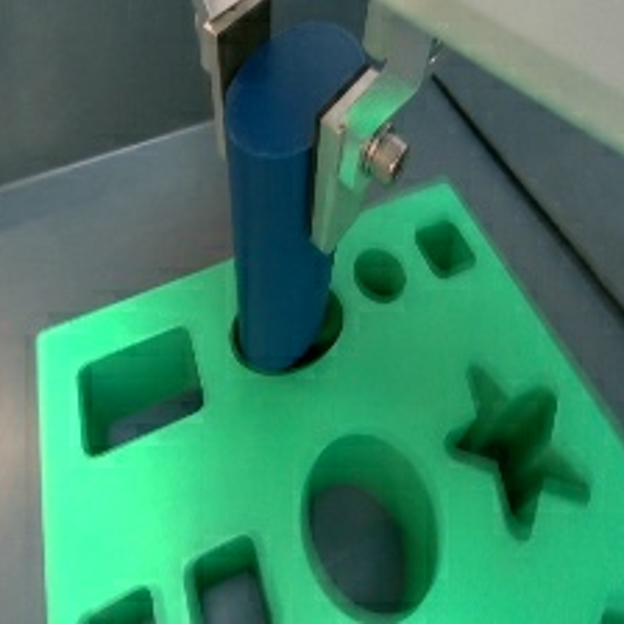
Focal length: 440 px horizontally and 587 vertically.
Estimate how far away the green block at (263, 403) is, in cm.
19.2
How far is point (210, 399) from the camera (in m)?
0.19
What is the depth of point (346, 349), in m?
0.20
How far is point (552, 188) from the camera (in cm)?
29.8
